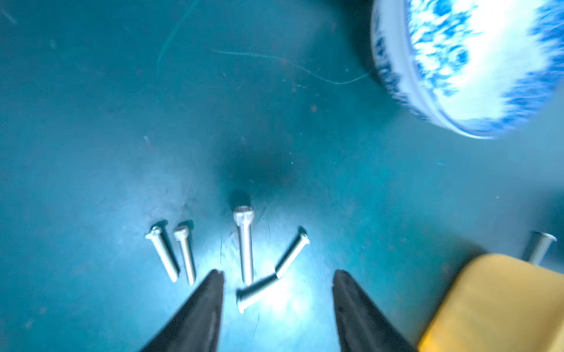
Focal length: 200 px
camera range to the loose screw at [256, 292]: 13.6cm
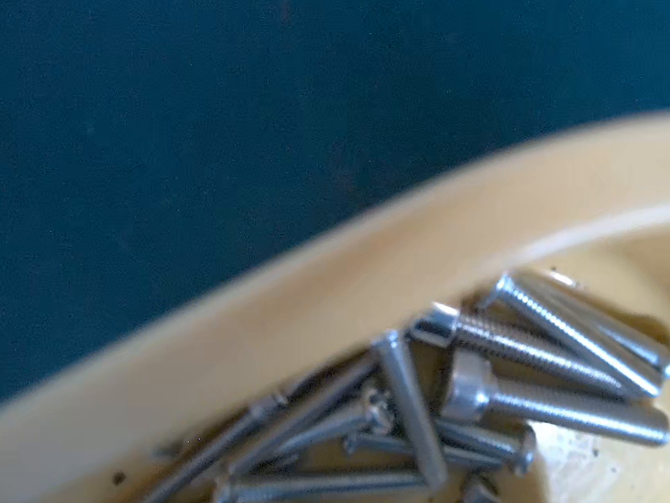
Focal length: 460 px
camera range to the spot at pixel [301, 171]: 8.6cm
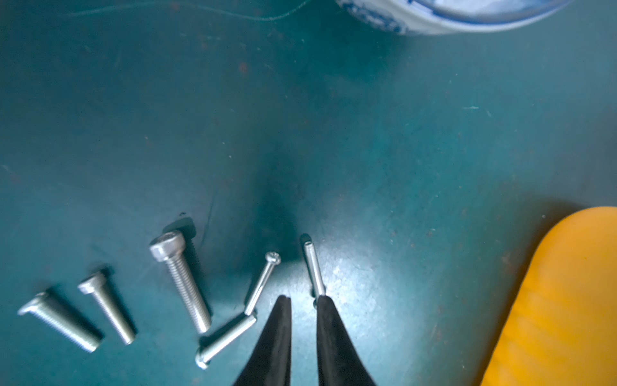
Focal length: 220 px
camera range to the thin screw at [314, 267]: 11.1cm
